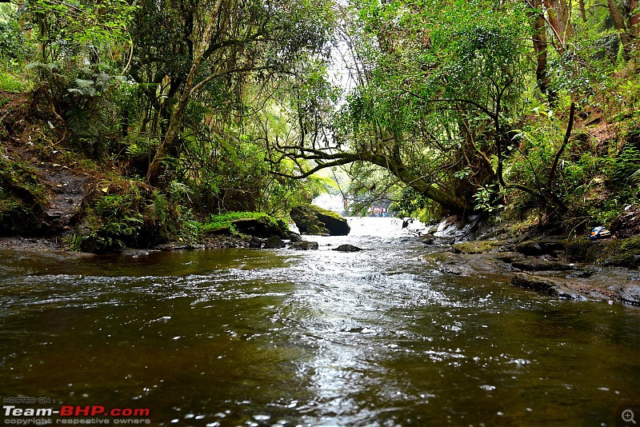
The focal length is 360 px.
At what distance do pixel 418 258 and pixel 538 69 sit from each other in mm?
5739

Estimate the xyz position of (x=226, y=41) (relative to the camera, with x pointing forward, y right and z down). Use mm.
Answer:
(9188, -2393, -4427)

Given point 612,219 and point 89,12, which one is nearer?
point 612,219

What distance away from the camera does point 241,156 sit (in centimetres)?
1119

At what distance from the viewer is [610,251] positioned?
4703 millimetres

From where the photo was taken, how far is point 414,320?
2.69 meters

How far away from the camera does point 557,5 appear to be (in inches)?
356

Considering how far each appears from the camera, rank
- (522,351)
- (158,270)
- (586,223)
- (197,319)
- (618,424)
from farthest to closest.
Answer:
(586,223) → (158,270) → (197,319) → (522,351) → (618,424)

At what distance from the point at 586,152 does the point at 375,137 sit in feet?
15.2

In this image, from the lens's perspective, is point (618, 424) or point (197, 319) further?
point (197, 319)

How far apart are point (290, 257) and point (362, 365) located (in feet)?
17.1

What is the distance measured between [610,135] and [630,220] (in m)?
2.00

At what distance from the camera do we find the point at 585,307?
3090mm

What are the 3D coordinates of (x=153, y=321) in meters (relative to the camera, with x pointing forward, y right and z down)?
(2.52, -1.17, 0.76)

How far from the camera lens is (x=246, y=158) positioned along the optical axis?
11.6m

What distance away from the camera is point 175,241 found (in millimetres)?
8492

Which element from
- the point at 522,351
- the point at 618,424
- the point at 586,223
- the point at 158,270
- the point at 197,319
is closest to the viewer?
the point at 618,424

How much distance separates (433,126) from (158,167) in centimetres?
654

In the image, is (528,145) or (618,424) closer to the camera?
(618,424)

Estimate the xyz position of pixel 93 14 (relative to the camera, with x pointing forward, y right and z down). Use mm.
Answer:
(6500, -4120, -3611)

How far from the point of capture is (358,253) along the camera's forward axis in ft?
26.1

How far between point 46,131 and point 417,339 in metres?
8.62

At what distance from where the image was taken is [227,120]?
10320 mm
